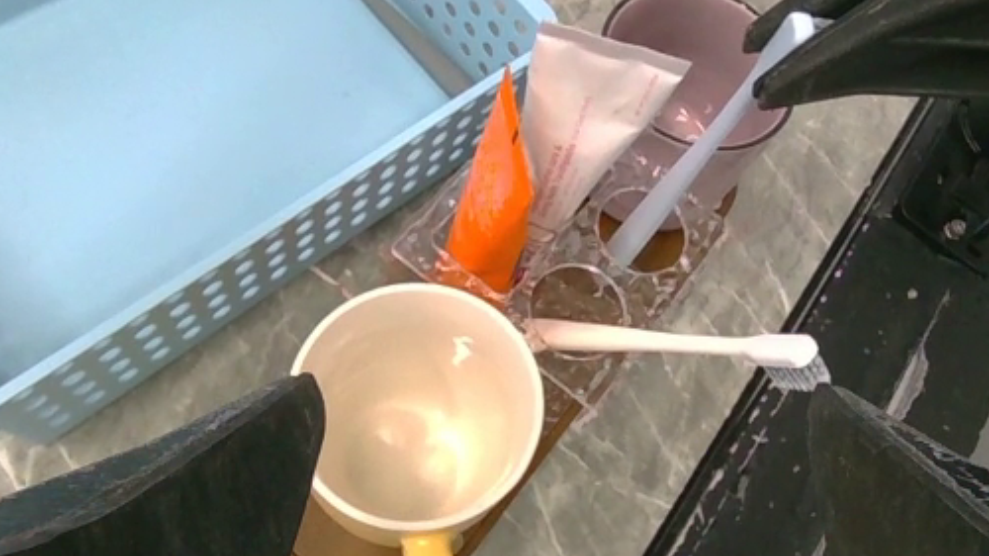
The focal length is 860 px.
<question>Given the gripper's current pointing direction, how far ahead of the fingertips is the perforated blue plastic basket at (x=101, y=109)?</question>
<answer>approximately 24.8 centimetres</answer>
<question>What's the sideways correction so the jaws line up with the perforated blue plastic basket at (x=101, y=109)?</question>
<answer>23.6 centimetres left</answer>
